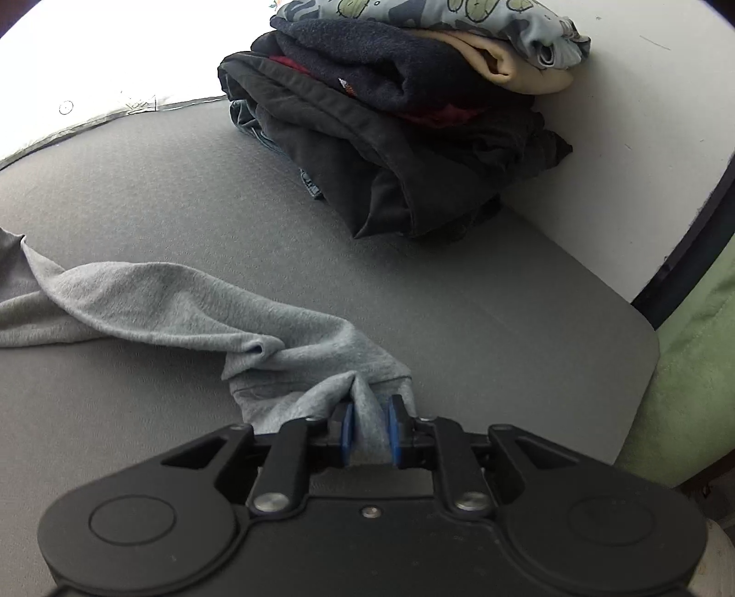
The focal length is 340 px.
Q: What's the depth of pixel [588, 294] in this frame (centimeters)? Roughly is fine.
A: 30 centimeters
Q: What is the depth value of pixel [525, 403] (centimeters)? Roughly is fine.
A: 20 centimeters
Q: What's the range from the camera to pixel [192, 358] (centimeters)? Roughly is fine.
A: 15 centimeters
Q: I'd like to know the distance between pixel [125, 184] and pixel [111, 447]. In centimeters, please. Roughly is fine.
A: 28 centimeters
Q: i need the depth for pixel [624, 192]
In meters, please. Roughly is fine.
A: 0.27 meters
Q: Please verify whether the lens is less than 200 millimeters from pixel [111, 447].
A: yes
